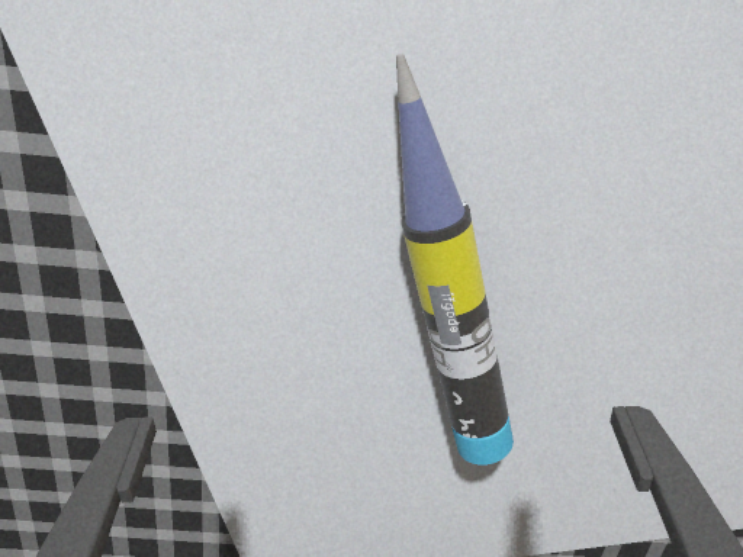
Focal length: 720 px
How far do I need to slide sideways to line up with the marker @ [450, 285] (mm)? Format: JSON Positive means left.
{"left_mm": -19}
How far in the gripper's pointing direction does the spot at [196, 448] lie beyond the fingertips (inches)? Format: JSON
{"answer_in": 2.6}
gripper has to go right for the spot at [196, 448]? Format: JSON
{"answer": false}
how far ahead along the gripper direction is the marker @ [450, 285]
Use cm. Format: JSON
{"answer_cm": 5.0}
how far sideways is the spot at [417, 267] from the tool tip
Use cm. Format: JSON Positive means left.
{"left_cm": -1.0}
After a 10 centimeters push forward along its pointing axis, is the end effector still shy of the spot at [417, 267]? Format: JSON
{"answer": false}
